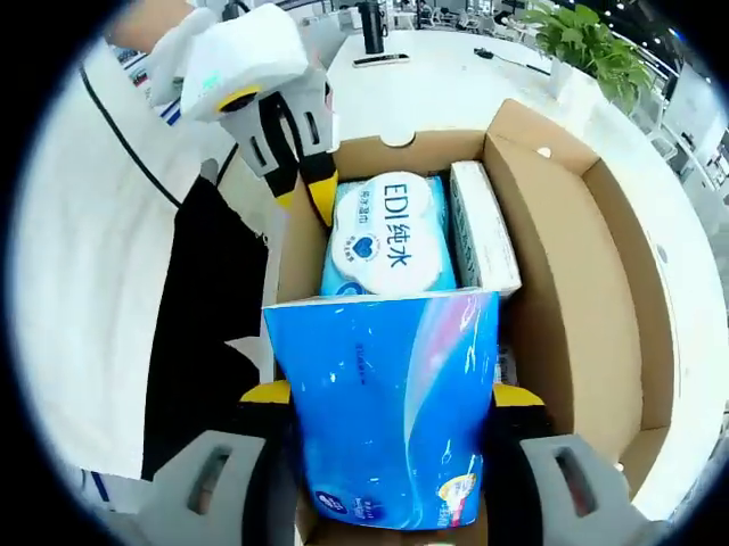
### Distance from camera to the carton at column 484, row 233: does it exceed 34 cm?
no

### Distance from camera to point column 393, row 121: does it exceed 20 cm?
yes

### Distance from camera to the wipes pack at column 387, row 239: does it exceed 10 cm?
yes

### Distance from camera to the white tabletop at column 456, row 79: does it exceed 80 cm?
no

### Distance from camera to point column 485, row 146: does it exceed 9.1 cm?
yes

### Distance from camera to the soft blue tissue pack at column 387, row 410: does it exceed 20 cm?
no

